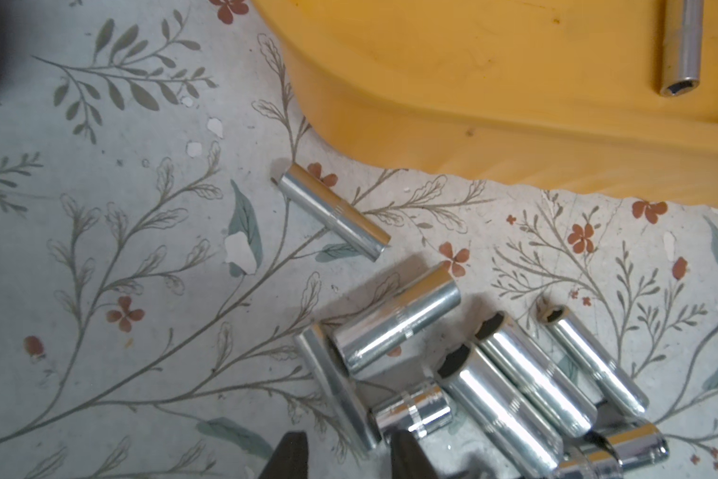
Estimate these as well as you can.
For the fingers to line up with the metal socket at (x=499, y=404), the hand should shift 2 inches to the right.
